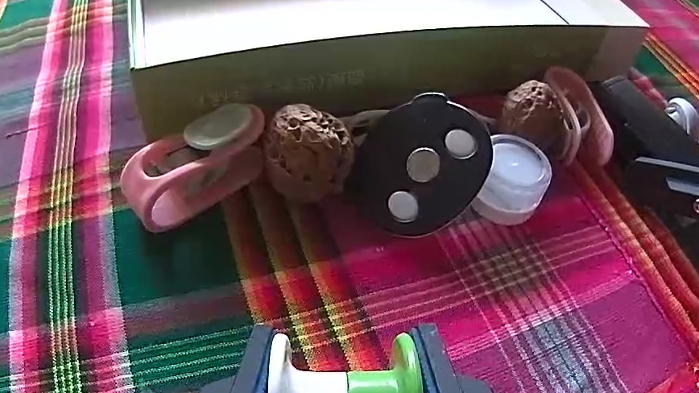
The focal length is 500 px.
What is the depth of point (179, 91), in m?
0.15
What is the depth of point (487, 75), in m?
0.20
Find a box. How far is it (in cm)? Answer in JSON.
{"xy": [336, 12], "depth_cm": 24.0}
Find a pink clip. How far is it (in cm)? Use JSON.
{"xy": [171, 197], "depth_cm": 14.6}
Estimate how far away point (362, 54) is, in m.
0.17
